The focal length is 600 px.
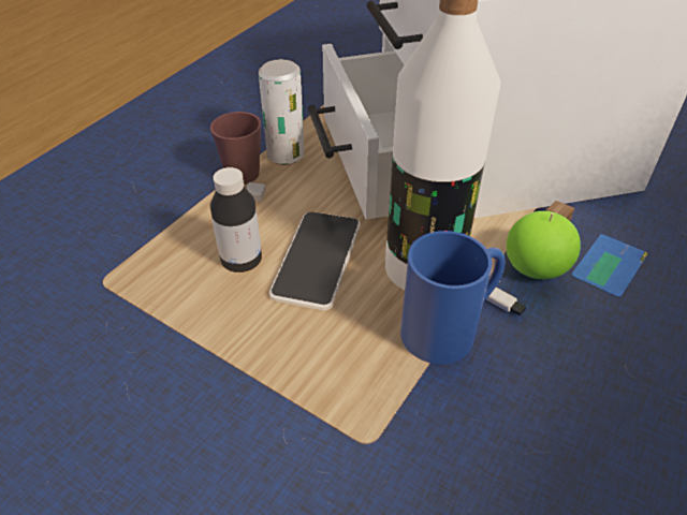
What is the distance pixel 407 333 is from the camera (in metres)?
0.601

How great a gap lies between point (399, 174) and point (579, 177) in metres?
0.289

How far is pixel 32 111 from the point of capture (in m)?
2.180

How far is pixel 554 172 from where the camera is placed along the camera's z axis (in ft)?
2.419

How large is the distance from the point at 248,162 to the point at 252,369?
304 millimetres

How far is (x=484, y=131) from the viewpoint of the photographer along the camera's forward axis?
53.8 cm

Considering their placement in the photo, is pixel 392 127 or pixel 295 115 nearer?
pixel 295 115

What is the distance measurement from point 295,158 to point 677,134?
54.2 centimetres

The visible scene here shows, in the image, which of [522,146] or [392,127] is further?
[392,127]

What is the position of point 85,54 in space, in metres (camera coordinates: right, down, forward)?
(-1.098, -0.866, 2.506)

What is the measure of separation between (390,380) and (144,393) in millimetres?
240

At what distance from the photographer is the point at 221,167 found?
0.842m

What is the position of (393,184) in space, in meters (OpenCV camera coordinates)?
(0.049, -0.073, 0.602)

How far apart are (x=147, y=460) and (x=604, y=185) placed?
0.617 metres

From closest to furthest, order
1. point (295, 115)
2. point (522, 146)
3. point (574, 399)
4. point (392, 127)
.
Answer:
point (574, 399) → point (522, 146) → point (295, 115) → point (392, 127)

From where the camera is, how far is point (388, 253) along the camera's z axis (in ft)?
2.201

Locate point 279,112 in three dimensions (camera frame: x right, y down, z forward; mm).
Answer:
(-83, -188, 779)

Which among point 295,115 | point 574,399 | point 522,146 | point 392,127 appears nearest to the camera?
point 574,399

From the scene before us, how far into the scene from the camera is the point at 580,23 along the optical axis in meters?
0.606

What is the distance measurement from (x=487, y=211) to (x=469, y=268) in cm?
18.7

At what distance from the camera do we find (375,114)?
90.9cm

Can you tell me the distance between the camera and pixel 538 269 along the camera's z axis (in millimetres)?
654

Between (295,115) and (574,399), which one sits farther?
(295,115)
